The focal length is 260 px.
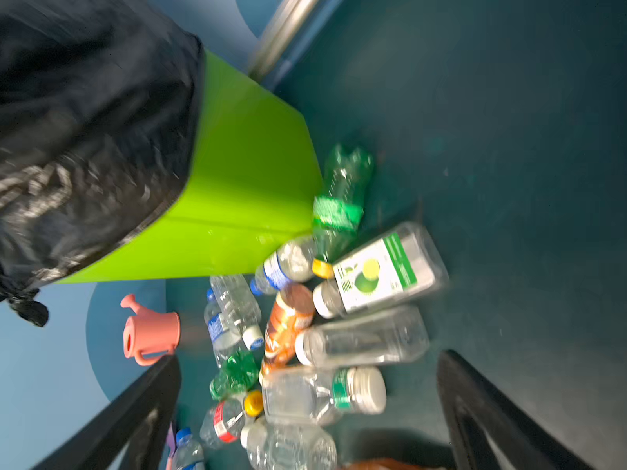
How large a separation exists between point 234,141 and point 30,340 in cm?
81.3

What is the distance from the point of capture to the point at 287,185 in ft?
1.098

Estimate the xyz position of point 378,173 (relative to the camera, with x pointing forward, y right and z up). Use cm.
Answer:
(34.8, 8.5, 7.7)

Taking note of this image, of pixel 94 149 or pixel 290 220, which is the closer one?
pixel 94 149

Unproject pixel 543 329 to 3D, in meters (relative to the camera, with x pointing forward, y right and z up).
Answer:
(0.230, 0.186, -0.072)

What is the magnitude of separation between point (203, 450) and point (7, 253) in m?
0.567

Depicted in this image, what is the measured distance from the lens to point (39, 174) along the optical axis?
0.517ft

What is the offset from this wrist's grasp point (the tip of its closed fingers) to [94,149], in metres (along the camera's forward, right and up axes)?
(0.079, -0.150, 0.102)

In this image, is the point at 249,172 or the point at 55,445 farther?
the point at 55,445

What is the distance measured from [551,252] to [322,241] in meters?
0.213

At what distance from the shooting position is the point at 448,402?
0.094m

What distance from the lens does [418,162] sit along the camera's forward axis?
314 millimetres

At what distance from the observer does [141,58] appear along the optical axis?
211 millimetres

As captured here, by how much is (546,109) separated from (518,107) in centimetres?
2.1

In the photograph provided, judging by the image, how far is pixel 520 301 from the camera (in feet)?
0.793

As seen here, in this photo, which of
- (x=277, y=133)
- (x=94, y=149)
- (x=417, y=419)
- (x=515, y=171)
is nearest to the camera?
(x=94, y=149)

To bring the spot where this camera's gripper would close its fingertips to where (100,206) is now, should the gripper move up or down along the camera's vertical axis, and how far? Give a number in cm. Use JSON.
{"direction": "up", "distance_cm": 6.5}

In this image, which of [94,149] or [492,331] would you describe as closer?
[94,149]

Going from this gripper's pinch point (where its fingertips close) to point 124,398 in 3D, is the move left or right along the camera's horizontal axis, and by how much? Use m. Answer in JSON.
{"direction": "left", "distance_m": 0.045}

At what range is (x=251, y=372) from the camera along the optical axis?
430mm

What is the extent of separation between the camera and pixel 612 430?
0.203m

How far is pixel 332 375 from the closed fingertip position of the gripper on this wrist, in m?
0.248

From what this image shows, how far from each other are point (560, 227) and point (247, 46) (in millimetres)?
504

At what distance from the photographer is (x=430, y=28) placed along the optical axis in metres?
0.316

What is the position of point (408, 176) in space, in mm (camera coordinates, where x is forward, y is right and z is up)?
(320, 114, 67)

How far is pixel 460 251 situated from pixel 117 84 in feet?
1.105

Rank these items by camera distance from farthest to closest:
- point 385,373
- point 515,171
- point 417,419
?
point 385,373 > point 417,419 > point 515,171
